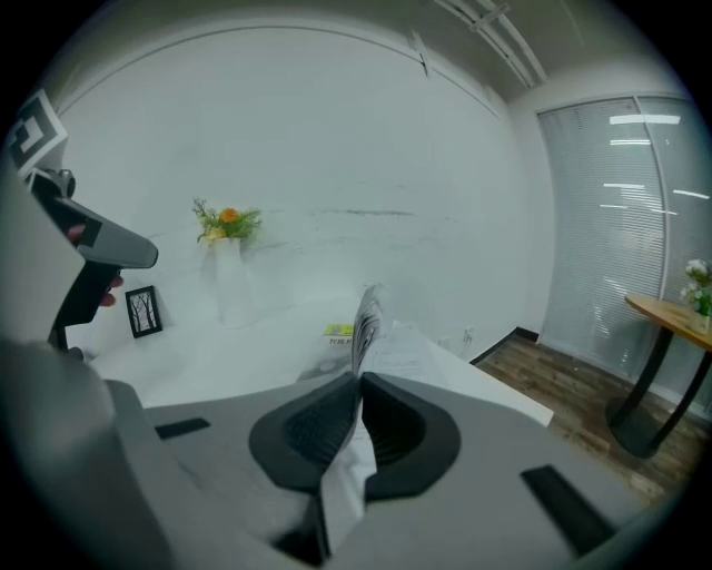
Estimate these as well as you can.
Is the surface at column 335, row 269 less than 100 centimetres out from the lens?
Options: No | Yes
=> Yes
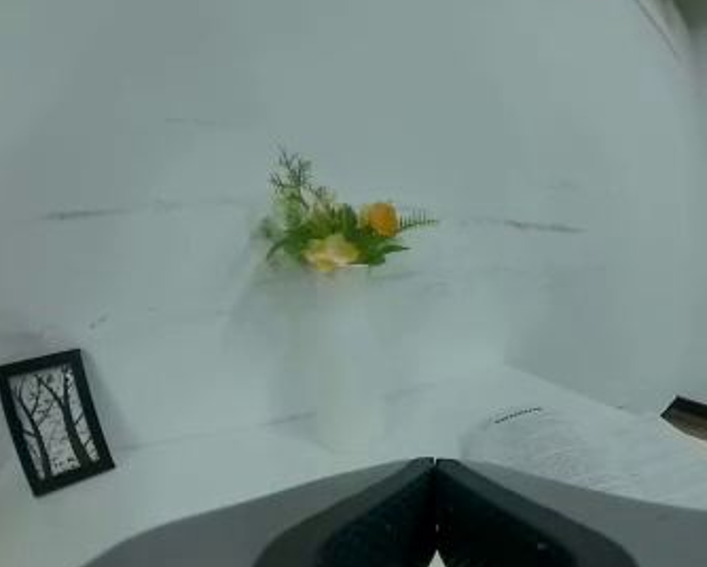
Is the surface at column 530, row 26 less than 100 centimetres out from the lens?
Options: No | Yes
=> Yes
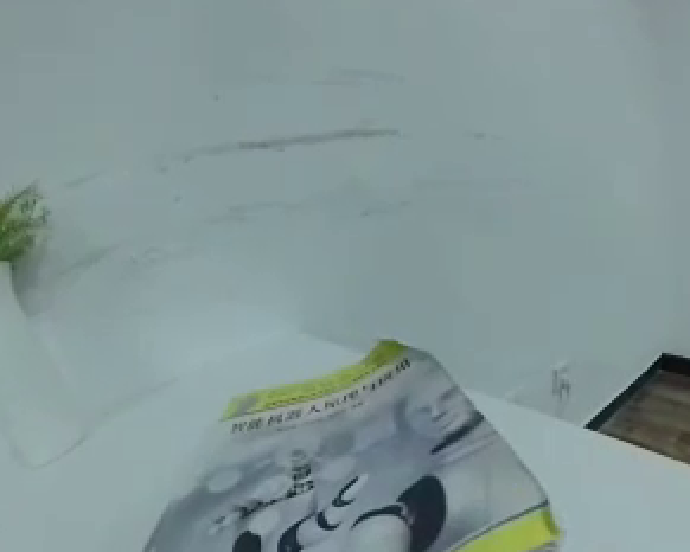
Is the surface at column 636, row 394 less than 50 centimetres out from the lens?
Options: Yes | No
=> No
